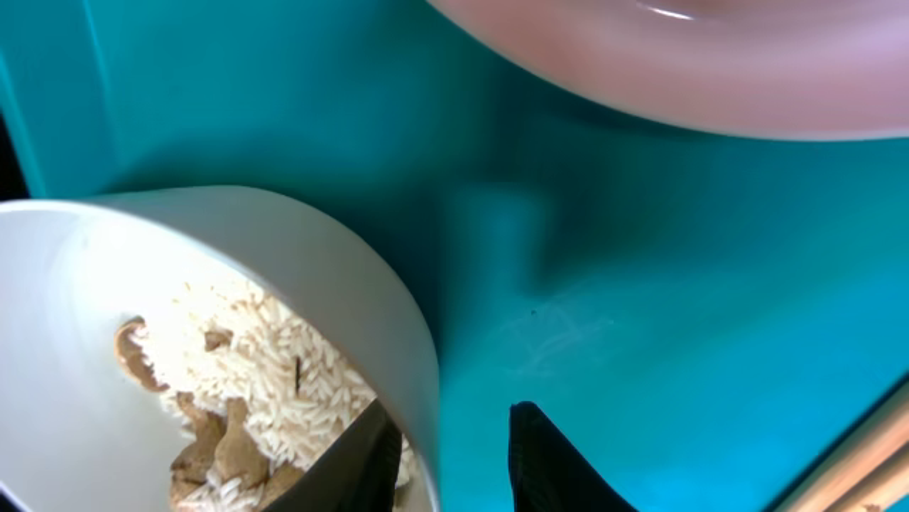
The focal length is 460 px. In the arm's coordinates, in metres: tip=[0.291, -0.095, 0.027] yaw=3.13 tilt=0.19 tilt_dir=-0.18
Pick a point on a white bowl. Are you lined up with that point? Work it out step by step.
White bowl: pixel (95, 253)
Where the gripper would land: (474, 339)
Error right in the picture: about -0.095 m
Error up in the picture: about 0.023 m
Picture right, in the arm's axes = (cos(yaw), sin(yaw)) = (cos(3.13), sin(3.13)) = (-1.000, 0.012)
Picture up, in the arm's axes = (-sin(yaw), cos(yaw)) = (-0.012, -1.000)
Move = error right * picture right + error up * picture up = -0.095 * (-1.000, 0.012) + 0.023 * (-0.012, -1.000) = (0.095, -0.024) m
Target = tip + move = (0.291, -0.095) + (0.095, -0.024) = (0.386, -0.119) m
Distance to move = sqrt(0.095^2 + (-0.024)^2) = 0.098 m
Lined up (within 0.02 m)? 0.098 >= 0.02, so no
